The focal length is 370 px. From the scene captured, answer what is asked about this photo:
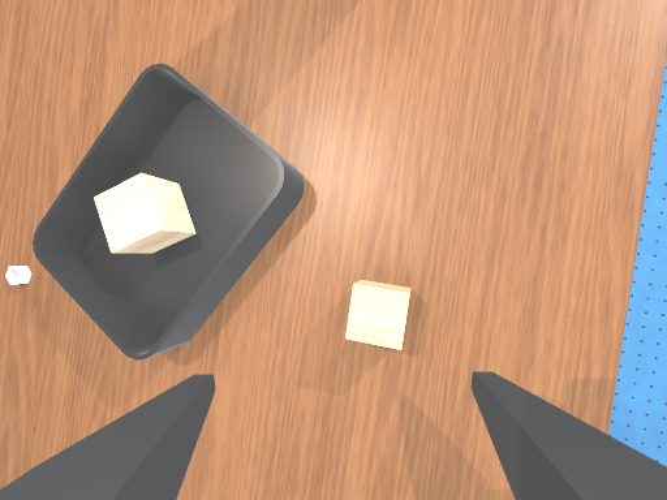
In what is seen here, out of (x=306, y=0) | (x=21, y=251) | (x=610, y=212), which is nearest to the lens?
(x=610, y=212)

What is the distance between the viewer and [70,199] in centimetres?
27.5

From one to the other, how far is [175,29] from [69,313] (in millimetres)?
254

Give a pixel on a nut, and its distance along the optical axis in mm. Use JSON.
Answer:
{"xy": [18, 275], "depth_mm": 318}

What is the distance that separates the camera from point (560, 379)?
0.23m

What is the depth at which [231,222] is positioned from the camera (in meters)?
0.28

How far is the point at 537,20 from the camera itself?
236 millimetres

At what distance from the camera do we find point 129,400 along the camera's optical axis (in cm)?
30.1

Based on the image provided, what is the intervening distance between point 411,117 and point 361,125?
35 millimetres

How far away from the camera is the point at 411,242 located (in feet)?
0.83

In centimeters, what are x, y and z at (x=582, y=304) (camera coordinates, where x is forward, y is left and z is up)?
(22.8, -15.5, -3.4)

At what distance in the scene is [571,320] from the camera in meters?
0.23

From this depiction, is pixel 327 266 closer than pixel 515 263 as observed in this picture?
No

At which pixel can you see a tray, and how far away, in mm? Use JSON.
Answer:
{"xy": [212, 198], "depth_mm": 283}

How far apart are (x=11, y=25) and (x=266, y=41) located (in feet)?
0.83

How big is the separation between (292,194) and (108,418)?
245 mm

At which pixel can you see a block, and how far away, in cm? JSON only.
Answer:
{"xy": [378, 314], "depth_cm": 22.2}

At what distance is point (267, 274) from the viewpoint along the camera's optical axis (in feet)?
0.90

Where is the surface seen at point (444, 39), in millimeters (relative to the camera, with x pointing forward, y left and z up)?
(249, -76, 143)

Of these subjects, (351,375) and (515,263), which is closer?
(515,263)
